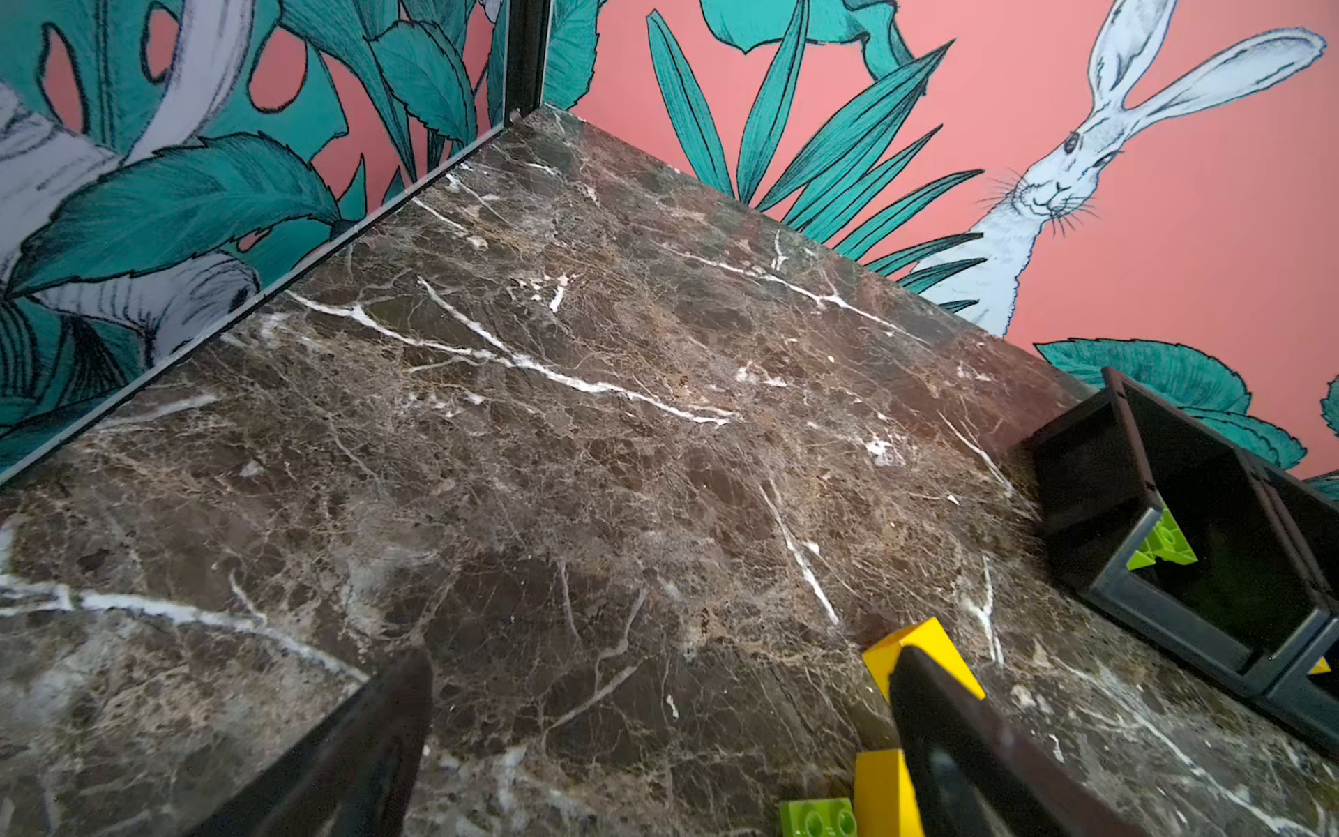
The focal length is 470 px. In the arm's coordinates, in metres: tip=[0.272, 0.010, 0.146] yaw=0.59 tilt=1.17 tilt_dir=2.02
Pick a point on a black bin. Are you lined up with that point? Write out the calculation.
Black bin: at (1099, 513)
Spot straight below the gripper: (546, 748)
Gap right in the image ≈ 0.349 m
Gap up in the image ≈ 0.126 m
Image right, in the arm's axes = (cos(yaw), sin(yaw)) = (cos(0.59), sin(0.59)) = (0.831, 0.556)
Image up, in the arm's axes = (-sin(yaw), cos(yaw)) = (-0.556, 0.831)
Move = gap right · image right + gap up · image up = 0.349 · (0.831, 0.556) + 0.126 · (-0.556, 0.831) = (0.220, 0.299) m
Goal = tip + move = (0.272, 0.010) + (0.220, 0.299) = (0.492, 0.309) m
Length of the move = √(0.220² + 0.299²) = 0.371 m
Lined up (within 0.02 m)? 0.371 ≥ 0.02, so no
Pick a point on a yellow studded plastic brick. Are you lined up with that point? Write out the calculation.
Yellow studded plastic brick: at (886, 794)
Spot straight below the gripper: (546, 748)
Gap right in the image ≈ 0.144 m
Gap up in the image ≈ -0.015 m
Image right, in the arm's axes = (cos(yaw), sin(yaw)) = (cos(0.59), sin(0.59)) = (0.831, 0.556)
Image up, in the arm's axes = (-sin(yaw), cos(yaw)) = (-0.556, 0.831)
Move = gap right · image right + gap up · image up = 0.144 · (0.831, 0.556) + (-0.015) · (-0.556, 0.831) = (0.128, 0.068) m
Goal = tip + move = (0.272, 0.010) + (0.128, 0.068) = (0.400, 0.078) m
Length of the move = √(0.128² + 0.068²) = 0.145 m
Lined up (within 0.02 m)? 0.145 ≥ 0.02, so no
